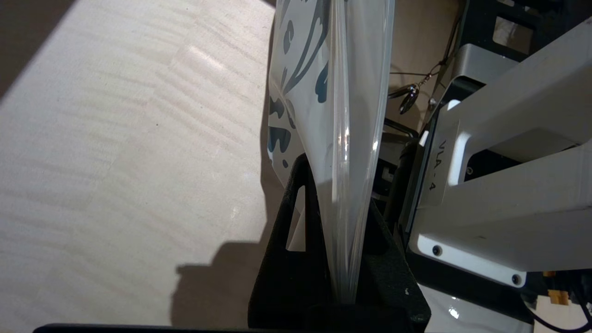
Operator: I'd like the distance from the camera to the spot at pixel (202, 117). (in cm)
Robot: About 21.0 cm.
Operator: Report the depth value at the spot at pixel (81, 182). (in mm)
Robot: About 186 mm.
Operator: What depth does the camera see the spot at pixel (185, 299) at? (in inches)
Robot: About 7.2 in.
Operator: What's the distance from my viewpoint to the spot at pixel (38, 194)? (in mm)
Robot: About 180 mm.
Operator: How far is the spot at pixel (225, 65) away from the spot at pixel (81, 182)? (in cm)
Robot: About 12.3 cm.
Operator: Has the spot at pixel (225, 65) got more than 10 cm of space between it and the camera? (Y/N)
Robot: Y.
